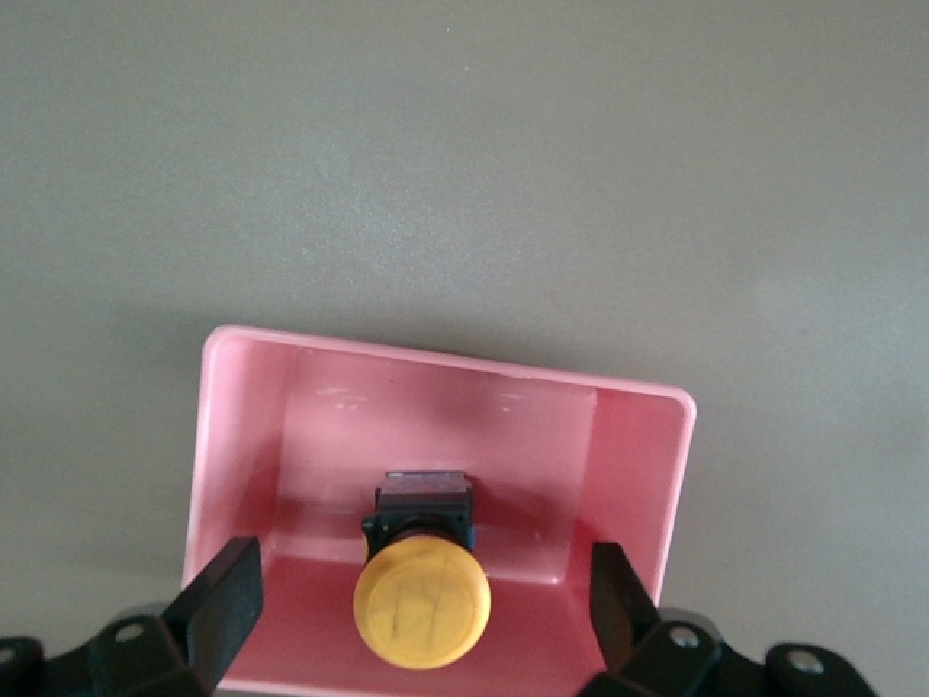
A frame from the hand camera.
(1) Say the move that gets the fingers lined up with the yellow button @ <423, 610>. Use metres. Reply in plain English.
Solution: Lining up the fingers on the yellow button @ <423, 610> means moving them 0.002 metres left and 0.012 metres down.
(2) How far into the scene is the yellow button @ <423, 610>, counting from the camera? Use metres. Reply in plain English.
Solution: From where the picture was taken, the yellow button @ <423, 610> is about 0.156 metres away.
